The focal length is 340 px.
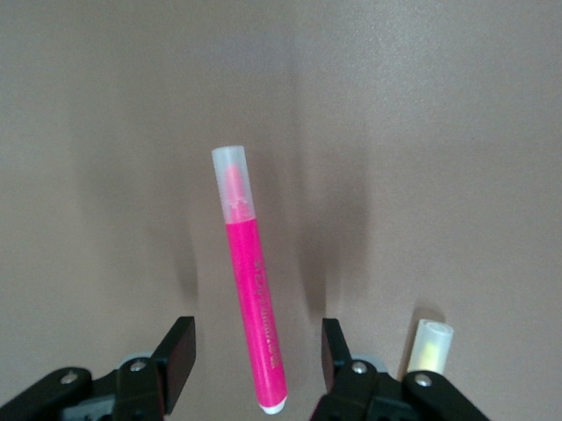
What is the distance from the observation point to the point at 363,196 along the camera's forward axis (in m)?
0.160

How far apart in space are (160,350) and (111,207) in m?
0.084

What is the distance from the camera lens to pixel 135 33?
0.538 feet

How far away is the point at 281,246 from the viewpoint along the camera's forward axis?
0.548ft

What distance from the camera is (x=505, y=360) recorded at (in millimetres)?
161

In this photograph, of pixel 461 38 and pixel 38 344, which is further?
pixel 38 344

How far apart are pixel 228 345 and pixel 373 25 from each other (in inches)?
6.67

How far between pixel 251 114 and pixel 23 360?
0.617 feet

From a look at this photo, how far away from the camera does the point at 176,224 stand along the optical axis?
0.172 metres

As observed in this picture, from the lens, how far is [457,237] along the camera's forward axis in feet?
0.516

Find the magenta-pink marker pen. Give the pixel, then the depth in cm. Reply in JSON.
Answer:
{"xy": [252, 315], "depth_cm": 15.4}

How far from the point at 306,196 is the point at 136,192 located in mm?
86

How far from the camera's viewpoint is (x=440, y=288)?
0.161 m

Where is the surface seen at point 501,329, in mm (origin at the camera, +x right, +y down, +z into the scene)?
(104, 56, 159)

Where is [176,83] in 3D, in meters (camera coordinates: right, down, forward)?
(-0.052, -0.062, 0.164)

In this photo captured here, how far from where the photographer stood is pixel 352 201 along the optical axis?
0.161 meters
